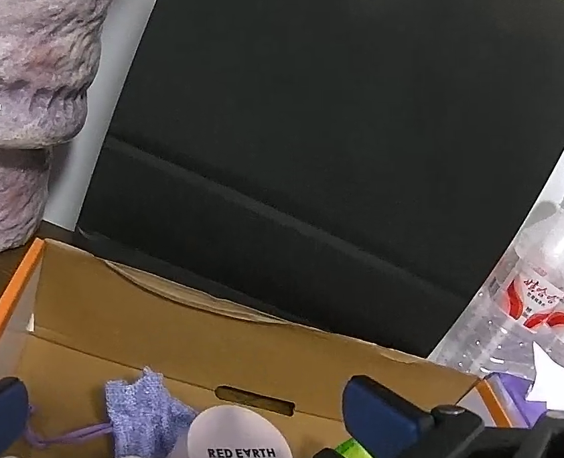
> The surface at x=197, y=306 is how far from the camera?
11.2 inches
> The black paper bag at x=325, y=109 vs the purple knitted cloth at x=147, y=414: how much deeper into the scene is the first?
1.5 inches
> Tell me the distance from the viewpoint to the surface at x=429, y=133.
10.9 inches
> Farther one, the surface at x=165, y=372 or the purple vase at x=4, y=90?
The surface at x=165, y=372
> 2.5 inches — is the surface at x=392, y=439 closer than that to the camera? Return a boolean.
False
